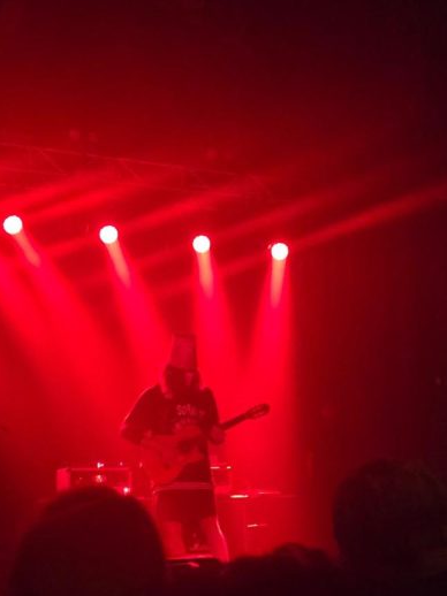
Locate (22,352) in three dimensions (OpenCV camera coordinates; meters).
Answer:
(-1.93, 0.53, 8.08)

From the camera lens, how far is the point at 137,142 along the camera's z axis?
7096mm

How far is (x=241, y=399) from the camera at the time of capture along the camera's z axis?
8620mm

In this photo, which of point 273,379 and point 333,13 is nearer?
point 333,13

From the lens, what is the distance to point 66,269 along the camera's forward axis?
27.2 ft

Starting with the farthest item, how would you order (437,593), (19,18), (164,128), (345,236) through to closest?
(345,236) → (164,128) → (19,18) → (437,593)

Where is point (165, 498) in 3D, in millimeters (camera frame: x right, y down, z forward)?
(-393, 1367, 5670)

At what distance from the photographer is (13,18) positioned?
553 centimetres

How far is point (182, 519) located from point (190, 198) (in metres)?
3.32

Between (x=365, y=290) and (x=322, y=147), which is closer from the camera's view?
(x=322, y=147)

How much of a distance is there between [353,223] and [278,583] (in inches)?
292

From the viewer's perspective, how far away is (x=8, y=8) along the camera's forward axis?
5.47m

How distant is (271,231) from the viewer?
8454 mm

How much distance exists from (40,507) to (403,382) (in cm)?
711

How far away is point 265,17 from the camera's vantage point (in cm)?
590

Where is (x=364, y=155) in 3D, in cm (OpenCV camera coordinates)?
(114, -113, 729)

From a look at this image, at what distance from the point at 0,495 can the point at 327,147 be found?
4.26m

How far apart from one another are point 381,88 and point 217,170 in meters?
1.66

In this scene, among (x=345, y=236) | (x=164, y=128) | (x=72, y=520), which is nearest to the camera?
(x=72, y=520)

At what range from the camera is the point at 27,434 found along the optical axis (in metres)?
7.97

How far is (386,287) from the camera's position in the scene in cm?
859

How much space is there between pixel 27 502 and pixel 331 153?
13.6ft

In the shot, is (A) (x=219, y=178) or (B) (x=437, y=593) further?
(A) (x=219, y=178)
